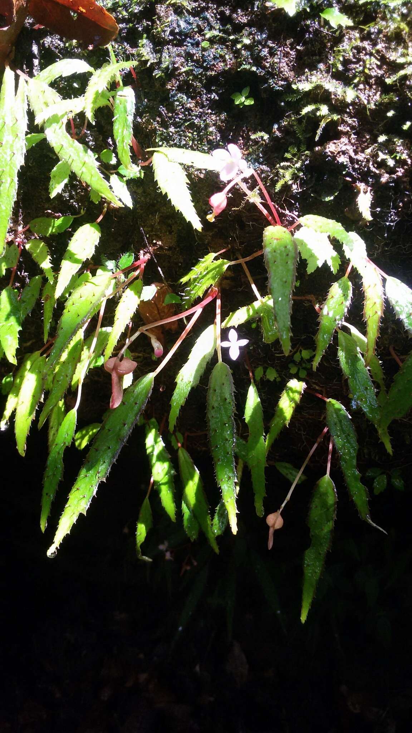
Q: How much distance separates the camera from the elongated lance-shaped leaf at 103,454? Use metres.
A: 0.183 metres
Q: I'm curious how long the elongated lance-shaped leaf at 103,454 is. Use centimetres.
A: 7.3 centimetres
